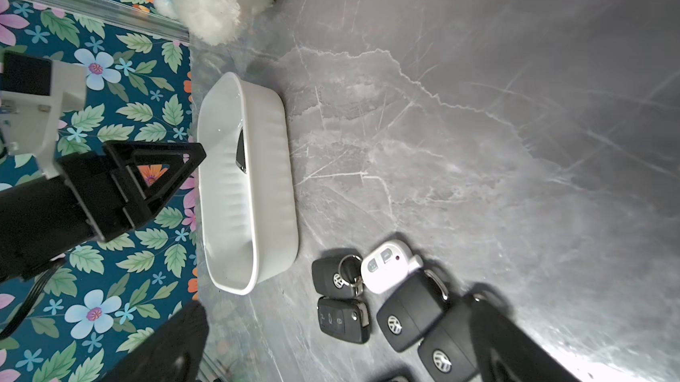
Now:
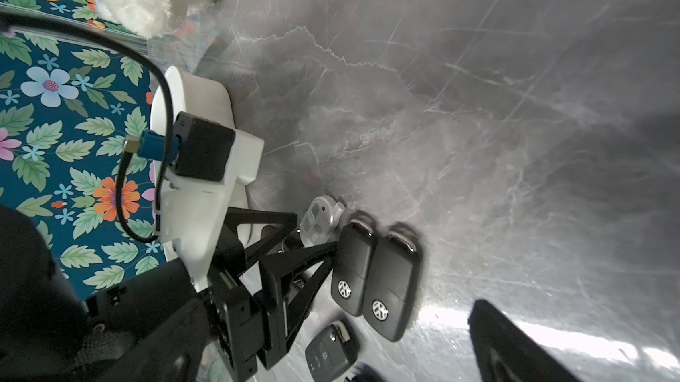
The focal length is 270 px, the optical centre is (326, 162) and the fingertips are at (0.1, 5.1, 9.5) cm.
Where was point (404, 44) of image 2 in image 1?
[527, 97]
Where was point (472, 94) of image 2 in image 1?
[625, 177]
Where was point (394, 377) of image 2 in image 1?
out of view
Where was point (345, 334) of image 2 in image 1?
out of view
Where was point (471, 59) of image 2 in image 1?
[628, 135]
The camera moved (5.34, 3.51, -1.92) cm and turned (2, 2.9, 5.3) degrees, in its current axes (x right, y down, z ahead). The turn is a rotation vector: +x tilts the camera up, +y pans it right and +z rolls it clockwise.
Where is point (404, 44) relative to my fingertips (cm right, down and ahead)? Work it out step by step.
In image 1: (527, 97)
Lens distortion: small
With the camera's turn undone = (527, 97) rotated by (-2, -2.9, -5.3) degrees = (499, 92)
Parallax in x = 499 - 404 = 95 px
Pixels from centre = 499 - 326 = 173 px
Depth = (focal length * move right - pixels from centre * move ahead) / parallax = (270 * 5.34 - 173 * (-1.92)) / 95 = (1441.8 - (-332.16)) / 95 = 1773.96 / 95 = 18.7 cm
Right of the camera ~ 5.4 cm
Down from the camera ~ -7.6 cm
Offset = (right, down, depth) - fingertips = (5.4, -7.6, 18.7) - (0.1, 5.1, 9.5) = (5.3, -12.7, 9.2) cm
Between the fingers? no
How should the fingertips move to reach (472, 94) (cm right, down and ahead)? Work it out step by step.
In image 1: (625, 177)
Lens distortion: small
With the camera's turn undone = (625, 177) rotated by (-2, -2.9, -5.3) degrees = (597, 160)
Parallax in x = 597 - 472 = 125 px
Pixels from centre = 597 - 326 = 271 px
Depth = (focal length * move right - pixels from centre * move ahead) / parallax = (270 * 5.34 - 271 * (-1.92)) / 125 = (1441.8 - (-520.32)) / 125 = 1962.12 / 125 = 15.7 cm
Right of the camera ~ 8.5 cm
Down from the camera ~ -3.7 cm
Offset = (right, down, depth) - fingertips = (8.5, -3.7, 15.7) - (0.1, 5.1, 9.5) = (8.4, -8.8, 6.2) cm
Between the fingers? no
